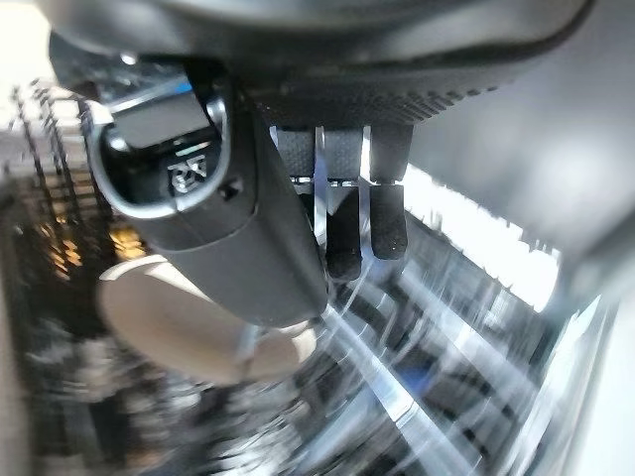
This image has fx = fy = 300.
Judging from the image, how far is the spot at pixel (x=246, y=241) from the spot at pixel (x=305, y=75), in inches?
I get 1.3 inches.
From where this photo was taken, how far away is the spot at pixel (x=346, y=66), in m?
0.049 meters.
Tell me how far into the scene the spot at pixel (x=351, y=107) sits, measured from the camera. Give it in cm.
About 6.9 centimeters from the camera.
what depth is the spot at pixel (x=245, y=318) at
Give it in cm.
About 9.0 centimeters from the camera.
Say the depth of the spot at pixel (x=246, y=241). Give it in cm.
6.1 centimeters from the camera.
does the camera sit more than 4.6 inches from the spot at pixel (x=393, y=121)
No.
